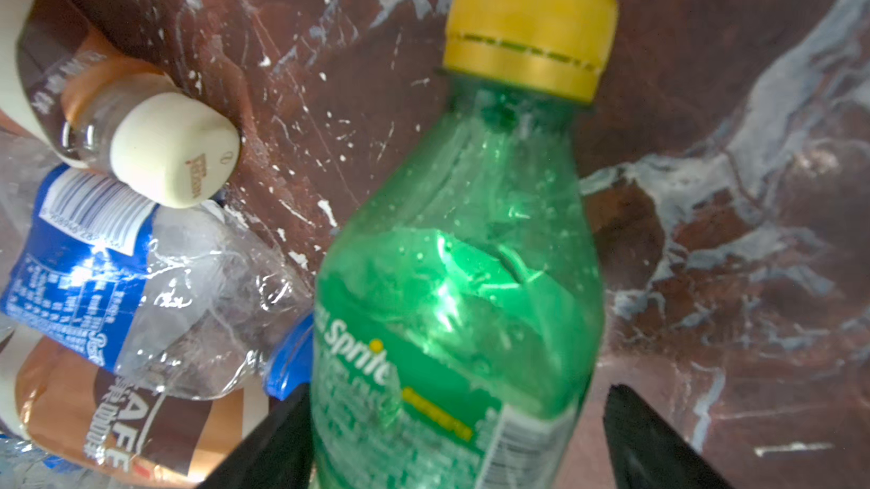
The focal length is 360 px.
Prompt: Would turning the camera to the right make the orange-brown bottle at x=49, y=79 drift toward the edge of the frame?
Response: yes

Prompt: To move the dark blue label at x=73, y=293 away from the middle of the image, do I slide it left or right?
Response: left

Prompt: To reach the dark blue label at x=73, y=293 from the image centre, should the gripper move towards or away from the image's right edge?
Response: away from

